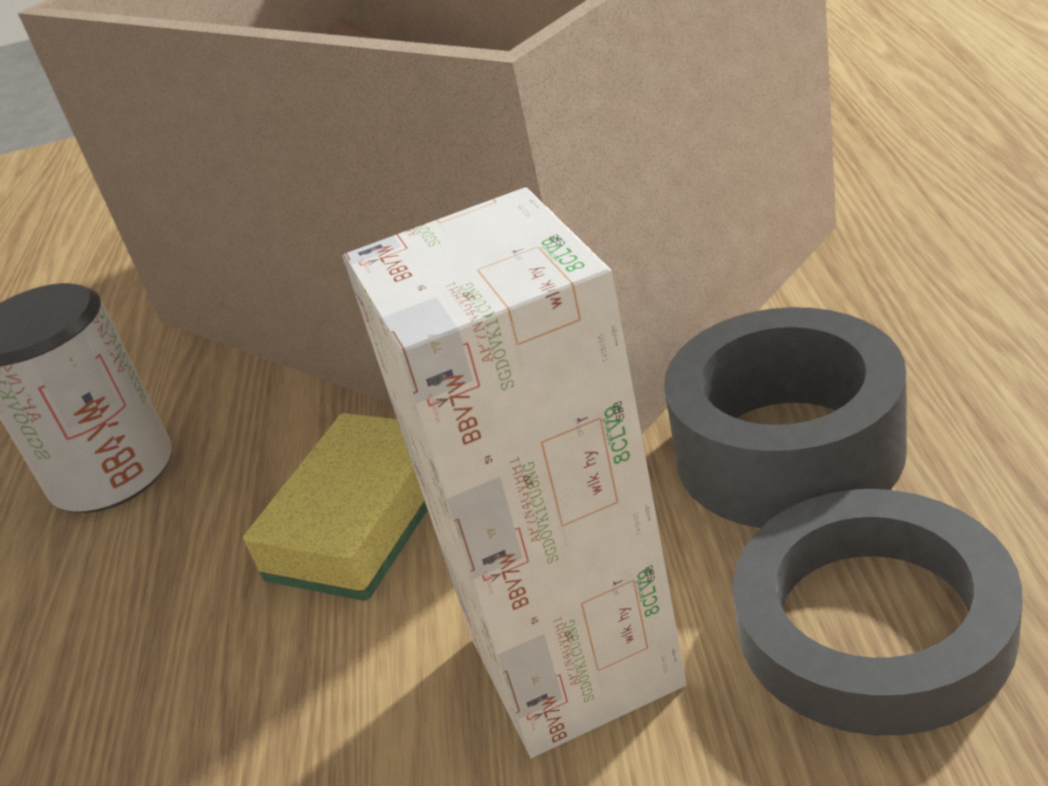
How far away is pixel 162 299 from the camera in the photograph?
0.786 meters

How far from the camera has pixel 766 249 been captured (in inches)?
26.13

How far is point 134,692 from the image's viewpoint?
0.532m

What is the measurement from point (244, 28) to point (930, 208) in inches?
16.82

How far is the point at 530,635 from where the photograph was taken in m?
0.424

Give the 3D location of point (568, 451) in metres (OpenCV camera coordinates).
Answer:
(0.015, 0.020, 0.386)

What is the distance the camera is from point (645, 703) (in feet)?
1.538

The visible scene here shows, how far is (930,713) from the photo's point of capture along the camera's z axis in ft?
1.407

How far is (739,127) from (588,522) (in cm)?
28.6

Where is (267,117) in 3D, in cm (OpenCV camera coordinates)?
(-12.9, -13.9, 58.3)

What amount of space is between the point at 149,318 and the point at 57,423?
222 millimetres

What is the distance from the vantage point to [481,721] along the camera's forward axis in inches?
18.88

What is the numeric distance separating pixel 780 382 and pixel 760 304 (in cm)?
9.2

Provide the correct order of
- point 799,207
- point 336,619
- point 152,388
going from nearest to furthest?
point 336,619, point 799,207, point 152,388

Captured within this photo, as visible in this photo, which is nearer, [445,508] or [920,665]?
[445,508]

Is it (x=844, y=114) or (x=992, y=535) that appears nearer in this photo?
(x=992, y=535)

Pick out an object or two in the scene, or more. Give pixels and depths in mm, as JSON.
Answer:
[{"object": "can", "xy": [77, 400], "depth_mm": 605}]

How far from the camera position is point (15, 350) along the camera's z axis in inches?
22.97
